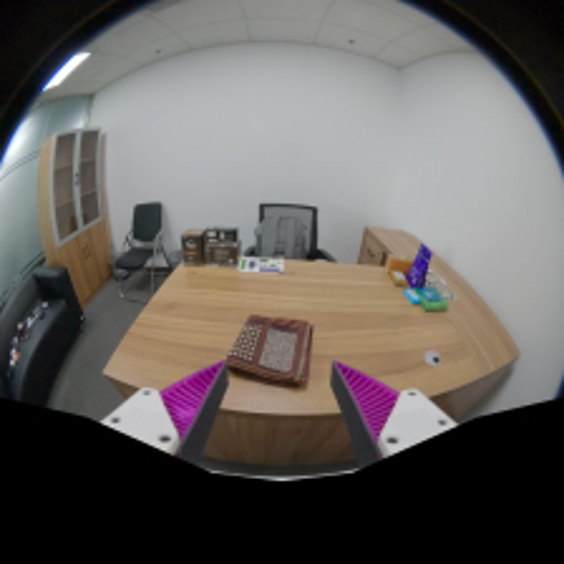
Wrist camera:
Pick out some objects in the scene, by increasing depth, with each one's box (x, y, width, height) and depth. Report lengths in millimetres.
1. brown patterned folded cloth: [227, 315, 85, 70], 510 mm
2. green packet: [415, 287, 33, 25], 741 mm
3. purple bag: [405, 244, 26, 43], 844 mm
4. brown cardboard box: [181, 229, 23, 38], 853 mm
5. brown cardboard box: [204, 242, 35, 25], 887 mm
6. orange box: [385, 257, 28, 30], 963 mm
7. gray backpack: [254, 217, 53, 42], 1365 mm
8. black office chair: [244, 204, 91, 58], 1403 mm
9. wooden cabinet: [358, 229, 32, 38], 1502 mm
10. black office chair: [113, 201, 58, 101], 2008 mm

